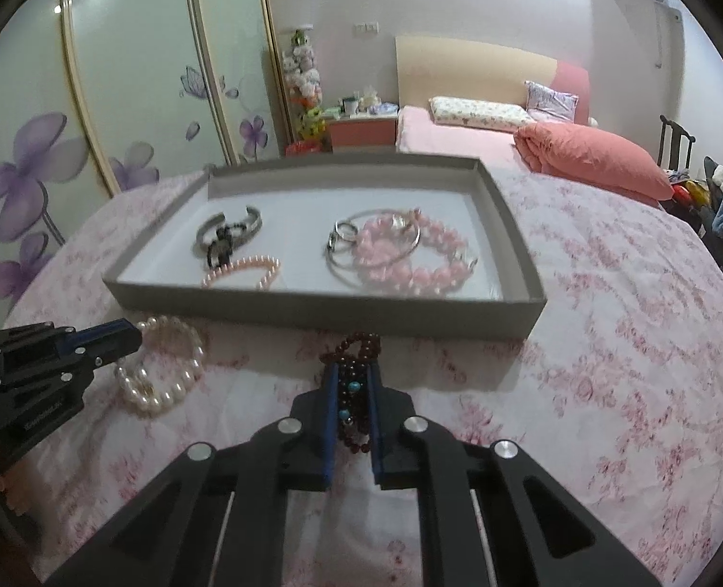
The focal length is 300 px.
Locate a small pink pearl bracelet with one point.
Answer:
(243,272)

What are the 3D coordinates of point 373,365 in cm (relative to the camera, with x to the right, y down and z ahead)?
(0.5, 2.9, 11.4)

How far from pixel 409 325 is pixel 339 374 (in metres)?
0.06

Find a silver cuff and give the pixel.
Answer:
(244, 226)

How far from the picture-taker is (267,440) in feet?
0.23

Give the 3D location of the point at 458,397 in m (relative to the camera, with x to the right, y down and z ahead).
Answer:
(0.050, 0.053, 0.138)

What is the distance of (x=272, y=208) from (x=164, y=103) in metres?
1.21

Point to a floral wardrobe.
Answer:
(42, 167)

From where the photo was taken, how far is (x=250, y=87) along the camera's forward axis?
1429mm

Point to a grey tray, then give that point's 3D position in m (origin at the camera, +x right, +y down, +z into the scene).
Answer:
(305, 308), at (-0.030, 0.008, 0.157)

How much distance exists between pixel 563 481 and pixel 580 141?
1.23 m

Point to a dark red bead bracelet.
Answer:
[356, 363]

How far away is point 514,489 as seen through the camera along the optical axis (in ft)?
0.17

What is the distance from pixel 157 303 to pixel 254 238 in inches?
4.11

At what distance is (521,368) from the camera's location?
0.473 feet

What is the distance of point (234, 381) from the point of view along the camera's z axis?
153mm

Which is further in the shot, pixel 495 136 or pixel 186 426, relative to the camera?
pixel 495 136

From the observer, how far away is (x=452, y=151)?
45.85 inches

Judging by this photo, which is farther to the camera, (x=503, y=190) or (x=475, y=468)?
(x=503, y=190)

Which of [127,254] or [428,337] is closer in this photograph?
[428,337]

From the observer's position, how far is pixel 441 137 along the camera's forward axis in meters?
1.30

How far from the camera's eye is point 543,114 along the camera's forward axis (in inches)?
56.38

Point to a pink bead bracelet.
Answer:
(416, 268)
